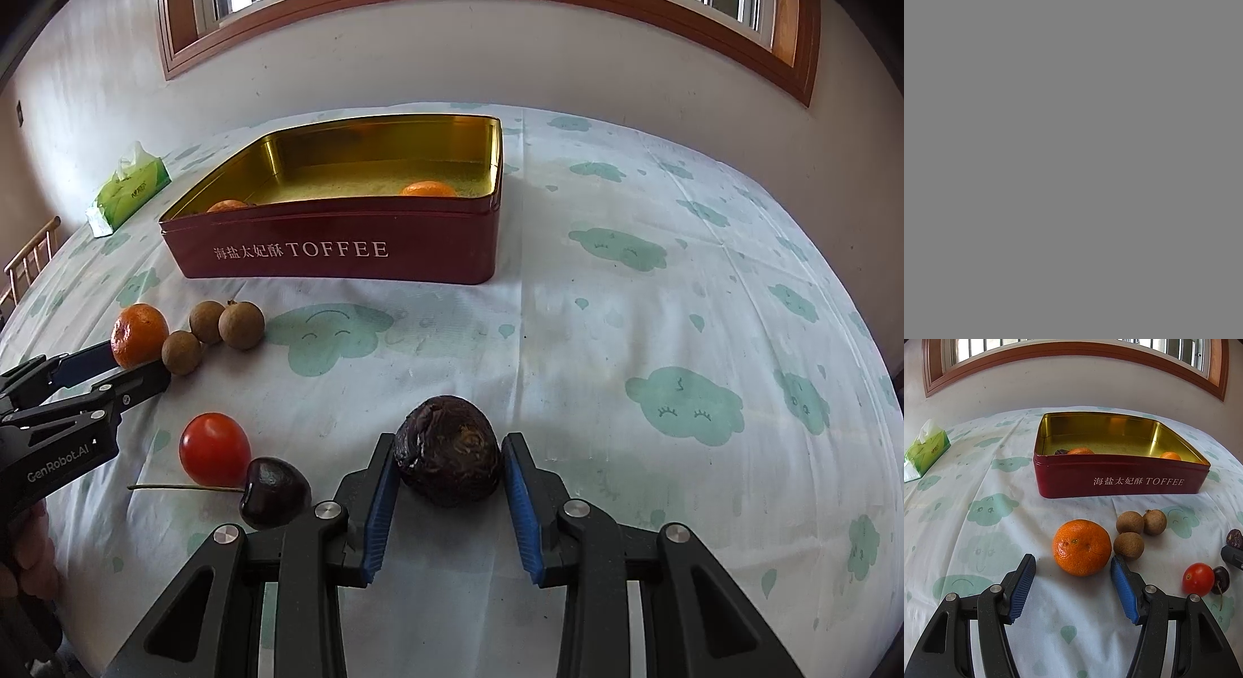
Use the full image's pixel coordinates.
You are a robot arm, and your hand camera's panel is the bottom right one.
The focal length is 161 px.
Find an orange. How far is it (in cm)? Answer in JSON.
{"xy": [1082, 546], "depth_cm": 10.1}
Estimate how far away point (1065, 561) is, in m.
0.102
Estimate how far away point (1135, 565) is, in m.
0.124
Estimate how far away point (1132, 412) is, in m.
0.446
